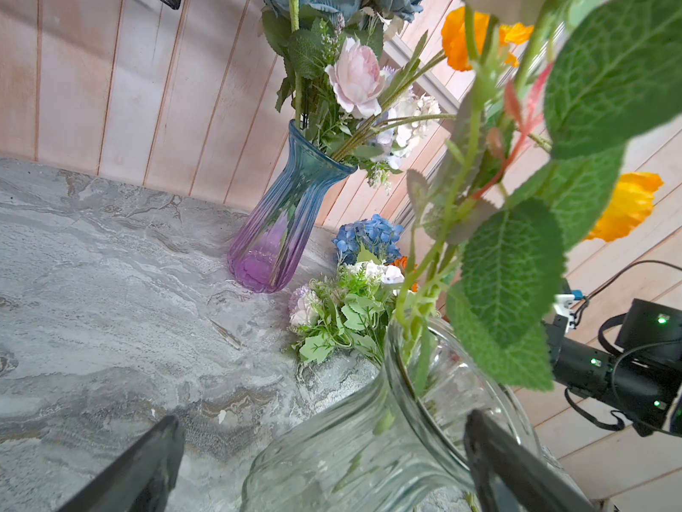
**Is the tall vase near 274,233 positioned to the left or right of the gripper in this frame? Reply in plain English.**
For alignment with the tall vase near 274,233, the direction of travel is left.

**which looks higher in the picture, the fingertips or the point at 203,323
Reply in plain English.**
The point at 203,323 is higher in the picture.

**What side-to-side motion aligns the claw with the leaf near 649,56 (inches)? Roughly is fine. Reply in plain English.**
Measured sideways from the fingers, the position of the leaf near 649,56 is 3 in to the right.

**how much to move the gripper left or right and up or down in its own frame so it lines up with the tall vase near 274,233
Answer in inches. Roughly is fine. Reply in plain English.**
To line the gripper up with the tall vase near 274,233 in its own frame, it should move 3 in to the left and 2 in down.

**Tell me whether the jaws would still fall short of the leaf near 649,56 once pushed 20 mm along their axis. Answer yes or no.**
No.

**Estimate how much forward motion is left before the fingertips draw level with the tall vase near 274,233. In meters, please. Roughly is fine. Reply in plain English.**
The tall vase near 274,233 lies ahead of the gripper tips, along the gripper axis, by 0.30 m.

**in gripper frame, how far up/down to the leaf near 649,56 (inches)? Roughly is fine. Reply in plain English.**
The gripper's vertical error to the leaf near 649,56, expressed in its own frame, is 4 in up.

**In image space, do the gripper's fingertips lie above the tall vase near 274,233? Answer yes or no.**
No.

